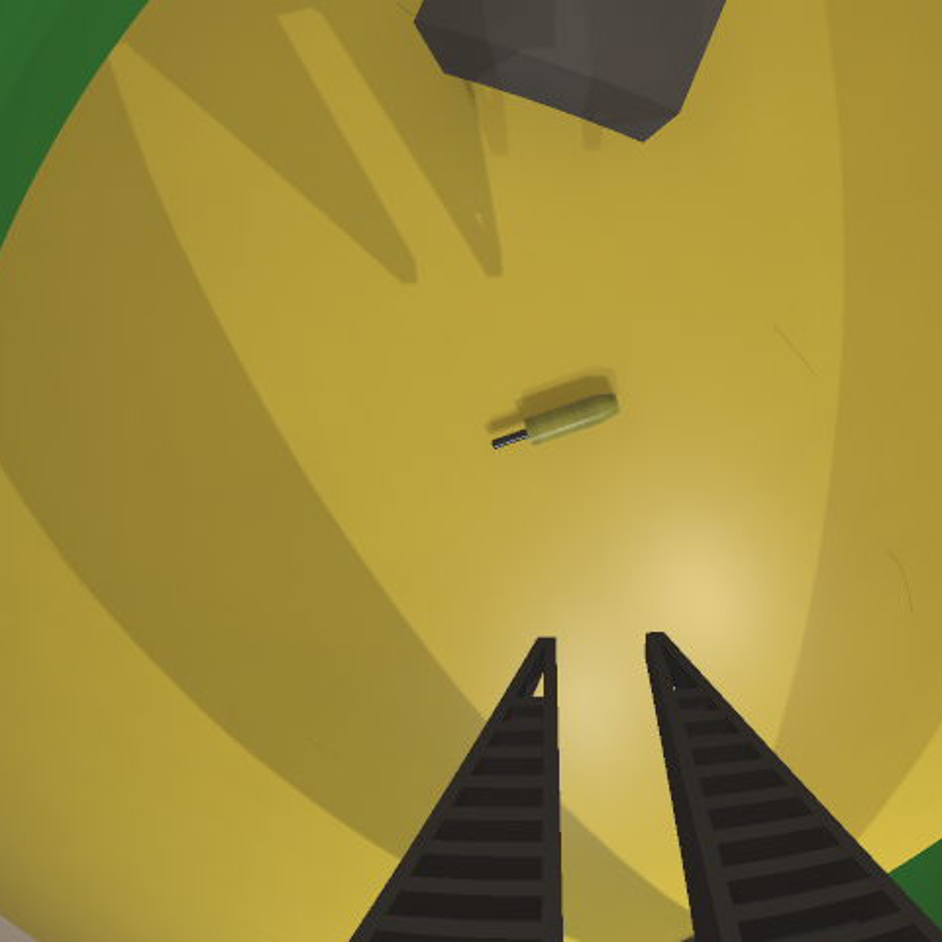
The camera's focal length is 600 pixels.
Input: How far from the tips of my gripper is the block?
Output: about 0.147 metres
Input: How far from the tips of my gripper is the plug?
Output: about 0.090 metres
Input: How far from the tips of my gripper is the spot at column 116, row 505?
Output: about 0.231 metres
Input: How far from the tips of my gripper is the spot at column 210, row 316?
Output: about 0.183 metres
